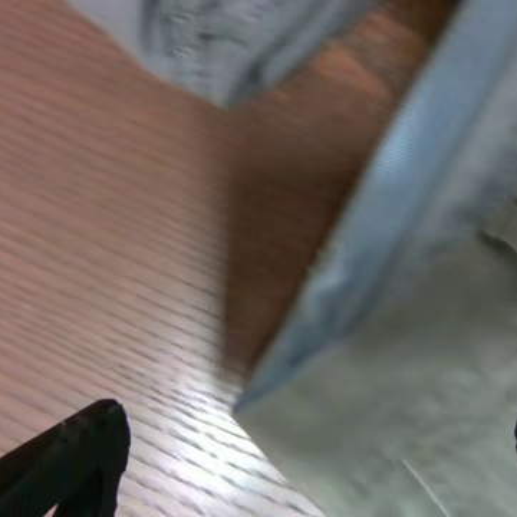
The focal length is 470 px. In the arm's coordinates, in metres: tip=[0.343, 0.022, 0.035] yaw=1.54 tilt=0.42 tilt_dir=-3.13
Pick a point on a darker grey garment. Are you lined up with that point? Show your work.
Darker grey garment: pixel (223, 48)
Where the gripper would land: (323, 367)
Offset right in the image ≈ -0.025 m
Offset up in the image ≈ 0.083 m
Image right, in the arm's axes = (cos(yaw), sin(yaw)) = (cos(1.54), sin(1.54)) = (0.031, 1.000)
Image up, in the arm's axes = (-sin(yaw), cos(yaw)) = (-1.000, 0.031)
Move = offset right × image right + offset up × image up = -0.025 × (0.031, 1.000) + 0.083 × (-1.000, 0.031) = (-0.084, -0.022) m
Target = tip + move = (0.343, 0.022) + (-0.084, -0.022) = (0.259, 0.000) m
Distance to move = √((-0.084)² + (-0.022)²) = 0.087 m
Lined up (within 0.02 m)? 0.087 ≥ 0.02, so no
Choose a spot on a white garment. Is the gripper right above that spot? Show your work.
White garment: pixel (382, 428)
Where the gripper would land: (323, 367)
Offset right in the image ≈ 0.018 m
Offset up in the image ≈ -0.017 m
Image right, in the arm's axes = (cos(yaw), sin(yaw)) = (cos(1.54), sin(1.54)) = (0.031, 1.000)
Image up, in the arm's axes = (-sin(yaw), cos(yaw)) = (-1.000, 0.031)
Move = offset right × image right + offset up × image up = 0.018 × (0.031, 1.000) + (-0.017) × (-1.000, 0.031) = (0.018, 0.017) m
Target = tip + move = (0.343, 0.022) + (0.018, 0.017) = (0.361, 0.039) m
Distance to move = √(0.018² + 0.017²) = 0.025 m
Lined up (within 0.02 m)? 0.025 ≥ 0.02, so no
